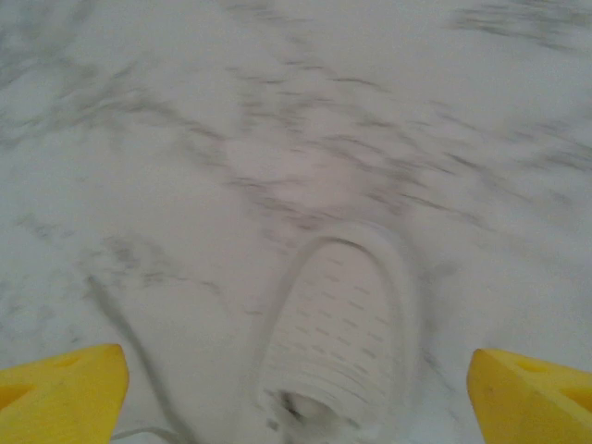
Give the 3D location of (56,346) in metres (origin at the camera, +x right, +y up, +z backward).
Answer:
(-0.223, -0.113, -0.336)

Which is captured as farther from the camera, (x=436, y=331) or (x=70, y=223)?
(x=70, y=223)

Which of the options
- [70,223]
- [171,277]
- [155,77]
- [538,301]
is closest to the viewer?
[538,301]

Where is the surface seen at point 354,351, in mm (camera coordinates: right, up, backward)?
(25, -54, -157)

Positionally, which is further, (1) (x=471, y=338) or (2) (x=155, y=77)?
(2) (x=155, y=77)

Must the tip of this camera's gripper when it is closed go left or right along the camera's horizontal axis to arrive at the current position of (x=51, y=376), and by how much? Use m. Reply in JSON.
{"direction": "left", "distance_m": 0.050}

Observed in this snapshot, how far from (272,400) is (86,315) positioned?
23.5 centimetres

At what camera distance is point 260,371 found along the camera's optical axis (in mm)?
187

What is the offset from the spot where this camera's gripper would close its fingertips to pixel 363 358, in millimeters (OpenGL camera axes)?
(29, -21, -63)

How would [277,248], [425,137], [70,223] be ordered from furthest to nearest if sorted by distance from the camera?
[70,223], [277,248], [425,137]

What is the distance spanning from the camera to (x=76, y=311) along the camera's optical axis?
328 mm

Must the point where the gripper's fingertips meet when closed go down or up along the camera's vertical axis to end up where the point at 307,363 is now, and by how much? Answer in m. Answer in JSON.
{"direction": "down", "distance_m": 0.025}

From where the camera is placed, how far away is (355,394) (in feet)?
0.491

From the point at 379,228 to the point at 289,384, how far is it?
10.3cm

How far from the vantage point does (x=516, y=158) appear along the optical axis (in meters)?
0.189

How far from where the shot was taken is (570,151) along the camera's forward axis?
0.589 feet

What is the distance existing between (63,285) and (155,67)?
0.710 ft

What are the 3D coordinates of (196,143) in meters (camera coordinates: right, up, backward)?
(-0.077, 0.063, -0.282)

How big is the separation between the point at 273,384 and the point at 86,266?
0.789ft

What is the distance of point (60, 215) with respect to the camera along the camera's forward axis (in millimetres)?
348

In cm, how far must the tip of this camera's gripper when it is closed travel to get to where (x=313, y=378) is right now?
7.0

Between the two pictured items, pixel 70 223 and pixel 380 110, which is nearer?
pixel 380 110

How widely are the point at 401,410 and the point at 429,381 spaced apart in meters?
0.042

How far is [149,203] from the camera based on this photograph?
11.76 inches

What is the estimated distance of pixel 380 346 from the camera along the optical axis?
158 mm

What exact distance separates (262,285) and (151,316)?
0.348ft

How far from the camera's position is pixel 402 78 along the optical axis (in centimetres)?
21.8
